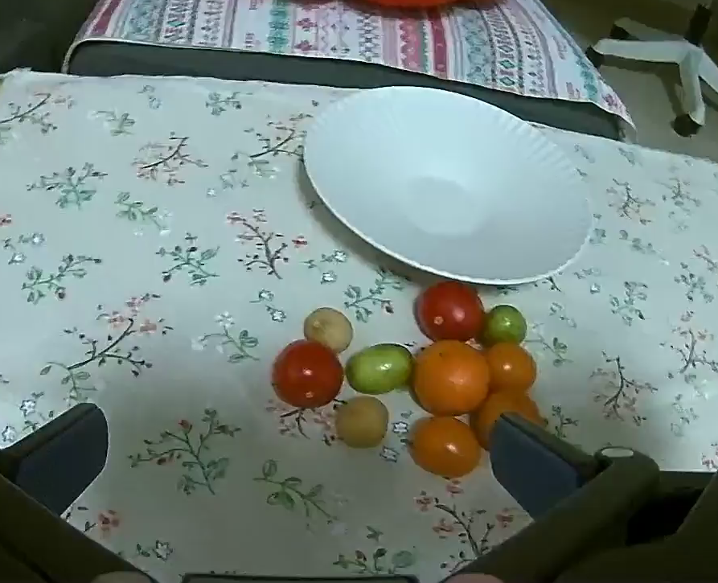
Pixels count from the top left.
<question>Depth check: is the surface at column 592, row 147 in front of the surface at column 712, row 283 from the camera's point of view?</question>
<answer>No</answer>
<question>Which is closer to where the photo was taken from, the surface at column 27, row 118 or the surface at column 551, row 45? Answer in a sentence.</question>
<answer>Out of the surface at column 27, row 118 and the surface at column 551, row 45, closest to the camera is the surface at column 27, row 118.</answer>
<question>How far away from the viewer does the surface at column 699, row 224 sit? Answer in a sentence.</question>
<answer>The surface at column 699, row 224 appears at a camera distance of 51.1 cm.</answer>
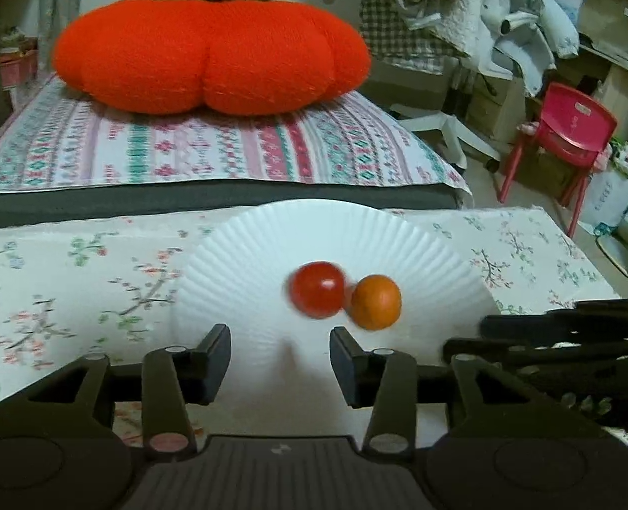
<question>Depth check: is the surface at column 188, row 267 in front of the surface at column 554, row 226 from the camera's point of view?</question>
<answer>Yes</answer>
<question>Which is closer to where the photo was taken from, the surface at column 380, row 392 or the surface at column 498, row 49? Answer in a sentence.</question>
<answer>Out of the surface at column 380, row 392 and the surface at column 498, row 49, closest to the camera is the surface at column 380, row 392.</answer>
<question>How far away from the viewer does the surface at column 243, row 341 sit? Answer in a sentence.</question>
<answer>The surface at column 243, row 341 appears at a camera distance of 20.7 cm.</answer>
